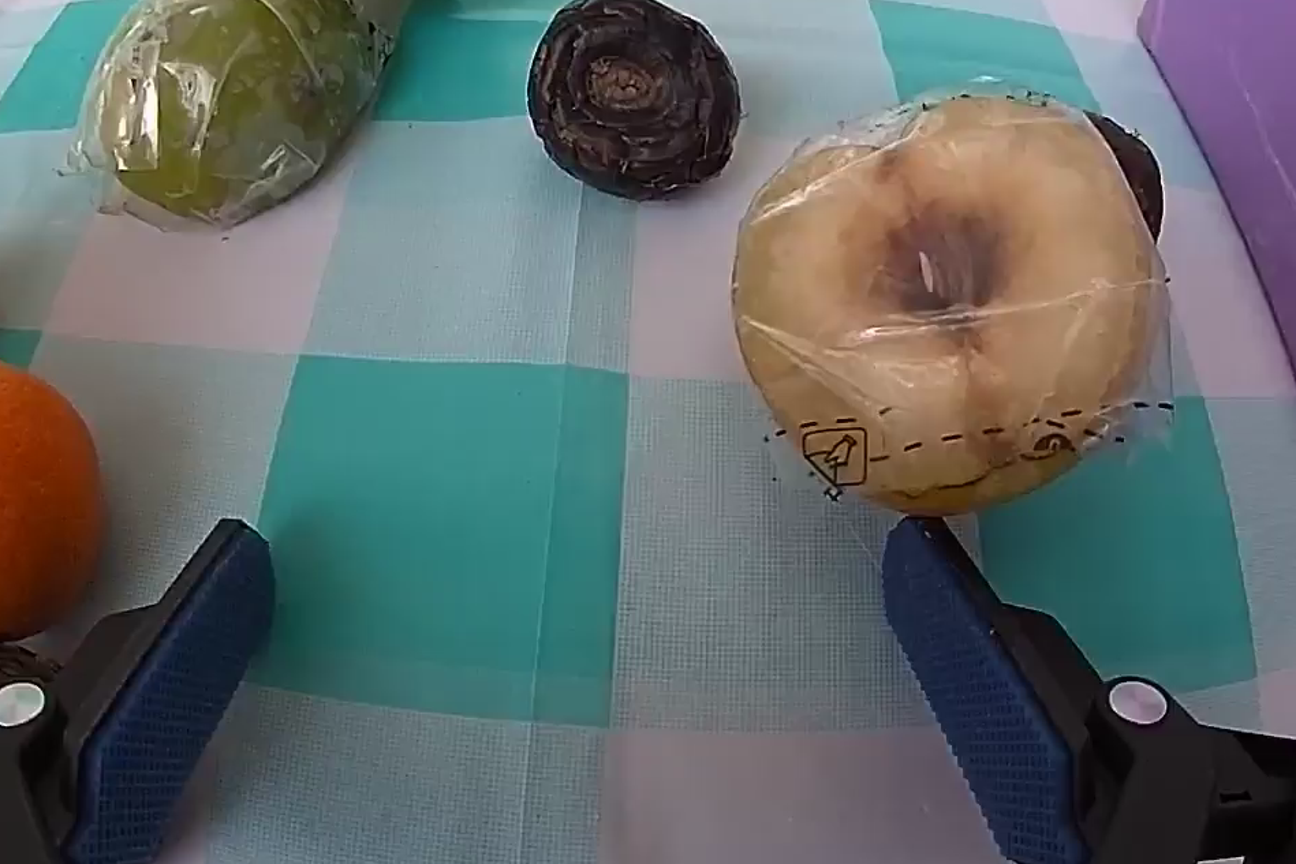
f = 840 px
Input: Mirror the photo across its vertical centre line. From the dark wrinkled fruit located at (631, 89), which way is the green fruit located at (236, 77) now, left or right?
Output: right
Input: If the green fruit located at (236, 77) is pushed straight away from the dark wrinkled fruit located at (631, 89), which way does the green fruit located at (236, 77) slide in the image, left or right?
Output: left
